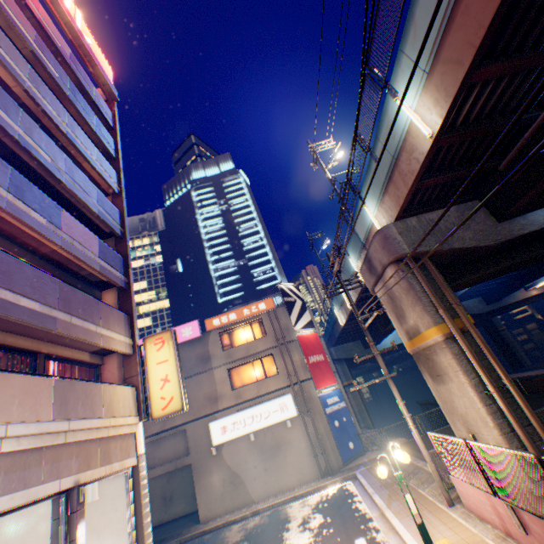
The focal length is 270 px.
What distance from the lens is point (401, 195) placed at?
32.6 feet

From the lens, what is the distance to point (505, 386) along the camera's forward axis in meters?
8.41

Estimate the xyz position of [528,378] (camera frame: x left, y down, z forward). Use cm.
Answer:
(-1687, 702, 1791)

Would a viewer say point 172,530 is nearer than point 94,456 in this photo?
No

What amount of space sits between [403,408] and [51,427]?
10.9 meters

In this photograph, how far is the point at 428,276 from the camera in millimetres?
10328

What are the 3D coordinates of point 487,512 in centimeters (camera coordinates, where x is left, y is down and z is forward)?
(-563, 630, 711)

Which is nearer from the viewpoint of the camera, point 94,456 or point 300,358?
point 94,456

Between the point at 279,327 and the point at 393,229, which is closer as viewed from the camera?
the point at 393,229

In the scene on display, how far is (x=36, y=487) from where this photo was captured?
6238mm

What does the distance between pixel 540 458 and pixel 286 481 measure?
16806 millimetres

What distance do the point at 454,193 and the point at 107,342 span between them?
14.8m

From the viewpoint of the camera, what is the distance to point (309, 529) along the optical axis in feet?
37.0

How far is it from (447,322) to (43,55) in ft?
67.6

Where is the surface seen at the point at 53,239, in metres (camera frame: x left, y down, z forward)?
(7.37, -1.10, 9.16)

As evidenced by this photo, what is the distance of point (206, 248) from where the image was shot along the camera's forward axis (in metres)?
59.6

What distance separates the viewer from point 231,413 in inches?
767

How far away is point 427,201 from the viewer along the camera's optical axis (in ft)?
36.4

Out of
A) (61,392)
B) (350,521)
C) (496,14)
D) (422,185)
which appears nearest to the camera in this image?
(496,14)

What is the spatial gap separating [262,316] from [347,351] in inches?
649

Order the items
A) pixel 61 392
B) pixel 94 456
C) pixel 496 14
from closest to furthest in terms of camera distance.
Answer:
pixel 496 14 → pixel 61 392 → pixel 94 456

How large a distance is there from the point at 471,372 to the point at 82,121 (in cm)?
2161

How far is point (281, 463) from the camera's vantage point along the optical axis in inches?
703
